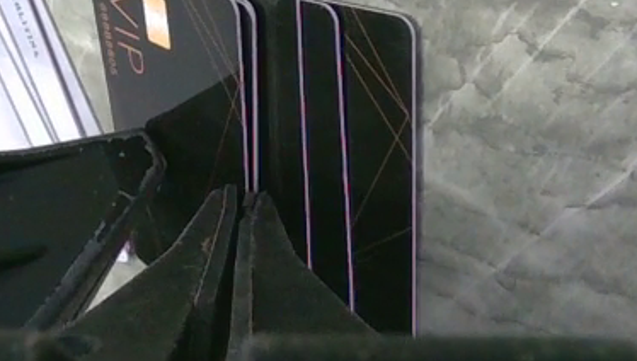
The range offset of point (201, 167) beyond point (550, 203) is 0.047 meters.
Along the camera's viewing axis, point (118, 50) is 0.165 meters out.
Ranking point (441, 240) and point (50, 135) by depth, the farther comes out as point (50, 135).
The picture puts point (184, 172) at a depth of 0.164 meters.
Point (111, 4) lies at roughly 0.160 meters from the camera.
